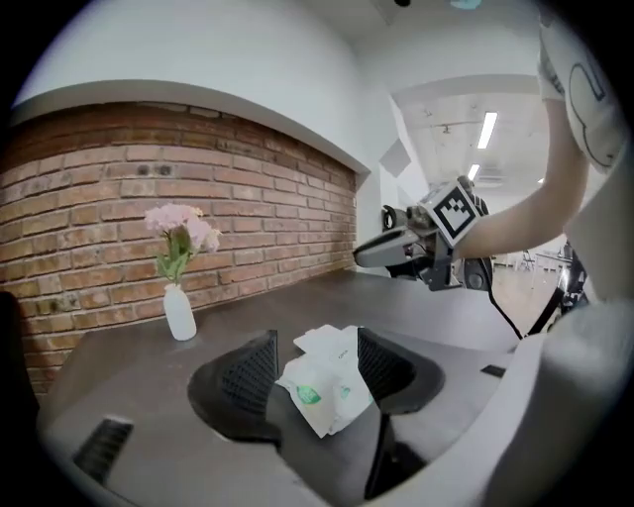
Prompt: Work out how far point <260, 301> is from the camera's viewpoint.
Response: about 49.9 centimeters

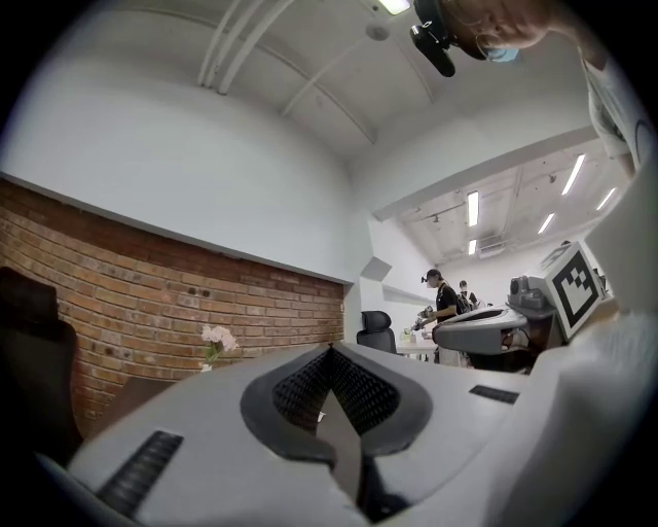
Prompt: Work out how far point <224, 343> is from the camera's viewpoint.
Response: about 50.1 centimeters

